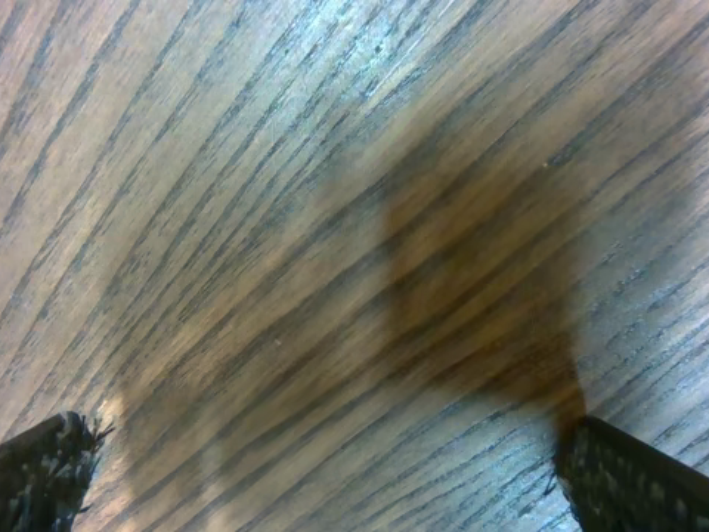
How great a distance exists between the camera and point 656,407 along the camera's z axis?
0.095 metres

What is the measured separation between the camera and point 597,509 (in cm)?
8.7

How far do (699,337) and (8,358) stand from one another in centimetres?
15.1

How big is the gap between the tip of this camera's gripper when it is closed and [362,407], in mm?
11

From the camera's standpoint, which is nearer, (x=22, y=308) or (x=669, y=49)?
(x=669, y=49)

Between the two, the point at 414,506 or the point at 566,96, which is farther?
the point at 414,506

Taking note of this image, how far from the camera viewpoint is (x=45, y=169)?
99mm

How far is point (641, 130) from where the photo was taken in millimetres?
83

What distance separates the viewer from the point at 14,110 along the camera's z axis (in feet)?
0.318

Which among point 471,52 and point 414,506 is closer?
point 471,52

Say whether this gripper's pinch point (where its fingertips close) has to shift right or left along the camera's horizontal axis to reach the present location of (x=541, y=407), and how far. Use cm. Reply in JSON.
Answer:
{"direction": "right", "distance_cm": 4.2}

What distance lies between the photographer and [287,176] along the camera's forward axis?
0.305 feet

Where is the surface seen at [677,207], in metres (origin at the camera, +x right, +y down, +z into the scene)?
(0.057, -0.010, 0.085)

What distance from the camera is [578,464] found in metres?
0.093

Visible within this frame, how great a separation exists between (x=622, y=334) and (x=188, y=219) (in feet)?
0.290

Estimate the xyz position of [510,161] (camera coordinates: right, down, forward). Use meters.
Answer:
(0.028, -0.019, 0.087)

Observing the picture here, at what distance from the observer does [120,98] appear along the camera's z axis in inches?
3.67

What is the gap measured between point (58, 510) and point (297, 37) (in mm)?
94

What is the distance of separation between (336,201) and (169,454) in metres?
0.074

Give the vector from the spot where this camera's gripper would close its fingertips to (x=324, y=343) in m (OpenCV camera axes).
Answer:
(-0.003, -0.018, 0.006)

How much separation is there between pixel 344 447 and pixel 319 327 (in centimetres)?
2.9

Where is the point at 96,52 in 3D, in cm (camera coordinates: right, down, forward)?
(-5.1, -4.2, 9.2)

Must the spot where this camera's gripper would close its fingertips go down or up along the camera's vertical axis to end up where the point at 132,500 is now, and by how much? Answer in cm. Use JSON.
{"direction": "down", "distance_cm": 2.5}

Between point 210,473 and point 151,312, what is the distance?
1.65 inches

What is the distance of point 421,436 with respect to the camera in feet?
0.340
